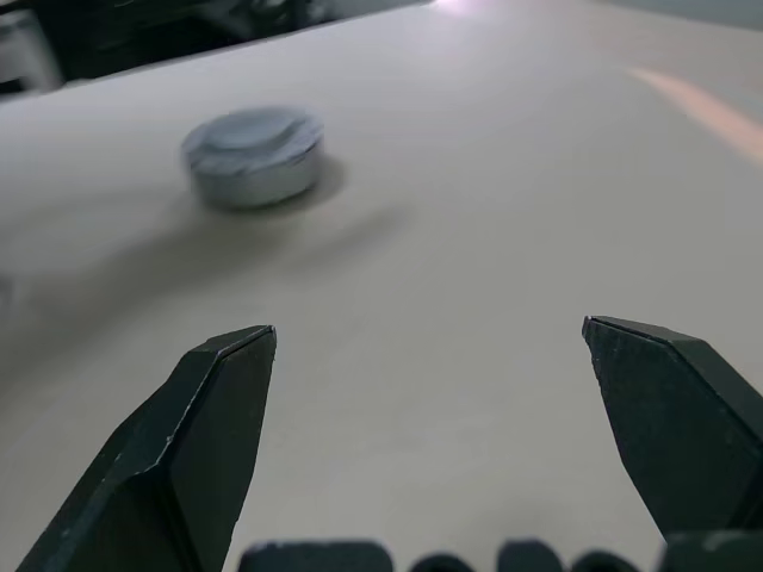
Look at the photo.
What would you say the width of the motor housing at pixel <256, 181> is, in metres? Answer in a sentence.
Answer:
The true width of the motor housing at pixel <256, 181> is 0.083 m.
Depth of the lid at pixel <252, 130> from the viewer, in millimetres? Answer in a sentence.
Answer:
The z-distance from the camera to the lid at pixel <252, 130> is 295 mm.
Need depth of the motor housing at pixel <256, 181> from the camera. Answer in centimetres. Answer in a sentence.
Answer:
The depth of the motor housing at pixel <256, 181> is 28.0 cm.
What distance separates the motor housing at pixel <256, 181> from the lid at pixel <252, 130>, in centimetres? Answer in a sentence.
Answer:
Measured in 3D, the distance from the motor housing at pixel <256, 181> to the lid at pixel <252, 130> is 3.9 cm.
